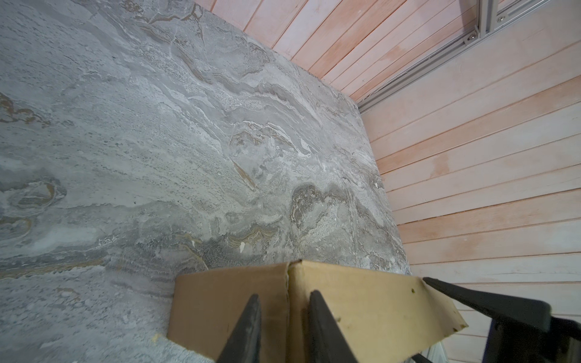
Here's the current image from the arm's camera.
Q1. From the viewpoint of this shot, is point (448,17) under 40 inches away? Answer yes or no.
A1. Yes.

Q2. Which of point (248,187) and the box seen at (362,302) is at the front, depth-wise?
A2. The box seen at (362,302).

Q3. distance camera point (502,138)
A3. 22.6 inches.

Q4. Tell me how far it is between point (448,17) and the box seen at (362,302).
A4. 29.5 inches.

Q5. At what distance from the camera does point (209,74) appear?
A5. 12.1 inches.

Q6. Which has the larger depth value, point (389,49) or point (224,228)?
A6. Point (389,49).

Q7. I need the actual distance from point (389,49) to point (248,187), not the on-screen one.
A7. 23.2 inches.

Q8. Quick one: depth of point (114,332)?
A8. 6.4 inches.

